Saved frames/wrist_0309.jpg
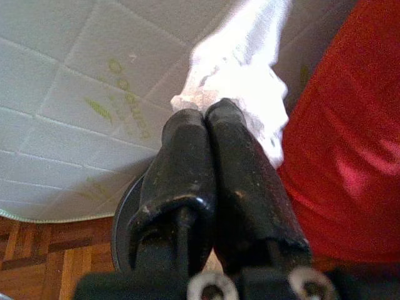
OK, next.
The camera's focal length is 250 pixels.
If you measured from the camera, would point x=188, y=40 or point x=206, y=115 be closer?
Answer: Point x=206, y=115 is nearer the lens.
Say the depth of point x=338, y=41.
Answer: Roughly 25 cm from the viewpoint.
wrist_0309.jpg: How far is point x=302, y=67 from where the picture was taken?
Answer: It's roughly 34 cm from the lens.
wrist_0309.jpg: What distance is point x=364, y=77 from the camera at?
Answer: I'd estimate 23 cm.
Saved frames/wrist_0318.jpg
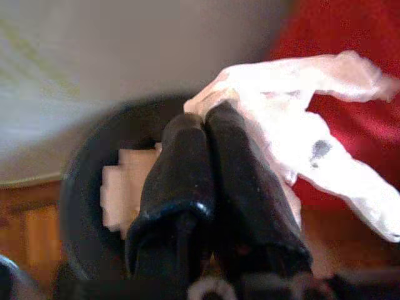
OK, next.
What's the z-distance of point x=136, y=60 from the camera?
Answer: Roughly 30 cm from the viewpoint.
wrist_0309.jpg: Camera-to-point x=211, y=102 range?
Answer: Estimated at 9 cm.
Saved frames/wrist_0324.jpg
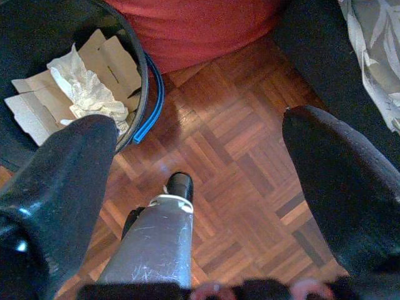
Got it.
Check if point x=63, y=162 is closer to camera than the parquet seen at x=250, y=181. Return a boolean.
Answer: True
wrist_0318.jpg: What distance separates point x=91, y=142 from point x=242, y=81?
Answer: My estimate is 34 cm.
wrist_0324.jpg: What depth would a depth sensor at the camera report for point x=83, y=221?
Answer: Approximately 7 cm.
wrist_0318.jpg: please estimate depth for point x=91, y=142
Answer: Point x=91, y=142 sits about 39 cm away.
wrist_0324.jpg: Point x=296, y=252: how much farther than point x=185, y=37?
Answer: Point x=296, y=252 is farther by 18 cm.
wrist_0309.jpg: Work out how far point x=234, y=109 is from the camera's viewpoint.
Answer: Approximately 9 cm.
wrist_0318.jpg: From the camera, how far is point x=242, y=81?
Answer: Estimated at 10 cm.
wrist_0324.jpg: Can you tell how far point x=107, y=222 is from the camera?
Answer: Approximately 66 cm.
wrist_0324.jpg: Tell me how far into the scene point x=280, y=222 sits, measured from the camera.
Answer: It's 65 cm away.
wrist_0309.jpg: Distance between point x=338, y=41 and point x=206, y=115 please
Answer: I get 23 cm.
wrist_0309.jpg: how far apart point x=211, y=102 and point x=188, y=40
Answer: It comes to 22 cm.
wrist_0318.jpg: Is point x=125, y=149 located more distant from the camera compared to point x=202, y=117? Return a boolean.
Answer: True
